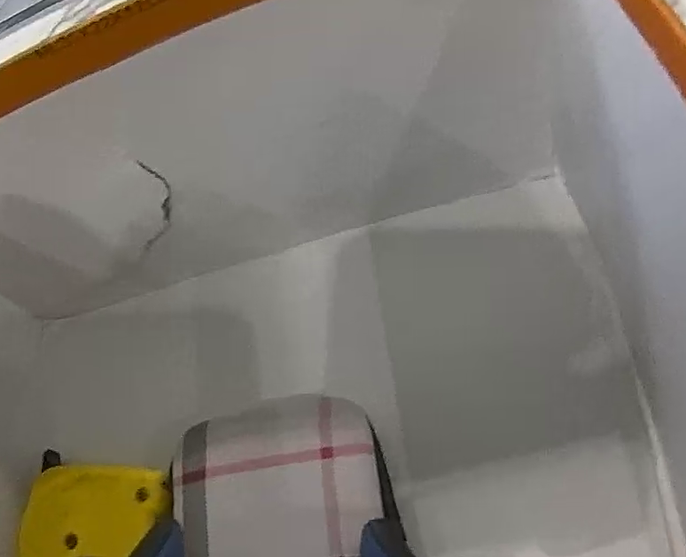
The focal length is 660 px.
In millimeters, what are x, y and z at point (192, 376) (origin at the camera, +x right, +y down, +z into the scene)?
(-51, 33, 221)

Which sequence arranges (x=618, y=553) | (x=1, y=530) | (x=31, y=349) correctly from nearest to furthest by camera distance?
(x=618, y=553) < (x=1, y=530) < (x=31, y=349)

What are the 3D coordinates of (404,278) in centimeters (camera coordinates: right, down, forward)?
(2.0, 0.0, 21.6)

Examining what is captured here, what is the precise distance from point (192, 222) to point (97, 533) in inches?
4.09

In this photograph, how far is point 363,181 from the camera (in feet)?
0.695

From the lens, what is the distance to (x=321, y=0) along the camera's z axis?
0.505 ft

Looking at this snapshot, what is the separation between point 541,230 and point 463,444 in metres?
0.075

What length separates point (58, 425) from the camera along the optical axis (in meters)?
0.226

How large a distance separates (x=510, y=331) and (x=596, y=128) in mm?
69

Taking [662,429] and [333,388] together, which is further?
[333,388]

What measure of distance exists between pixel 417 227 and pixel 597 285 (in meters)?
0.064

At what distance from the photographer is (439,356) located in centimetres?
20.0

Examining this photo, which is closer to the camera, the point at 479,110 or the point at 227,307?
the point at 479,110

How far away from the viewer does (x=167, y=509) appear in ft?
0.601

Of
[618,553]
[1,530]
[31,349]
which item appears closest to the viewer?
[618,553]

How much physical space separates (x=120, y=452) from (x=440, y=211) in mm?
138

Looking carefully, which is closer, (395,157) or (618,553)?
(618,553)

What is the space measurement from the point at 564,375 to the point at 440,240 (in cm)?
6.1

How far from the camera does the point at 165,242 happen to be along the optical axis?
0.220 meters

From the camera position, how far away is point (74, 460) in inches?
8.55

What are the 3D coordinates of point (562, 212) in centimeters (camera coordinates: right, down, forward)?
(7.3, -2.3, 21.2)

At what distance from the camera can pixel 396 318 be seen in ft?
0.691

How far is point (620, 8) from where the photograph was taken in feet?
0.369
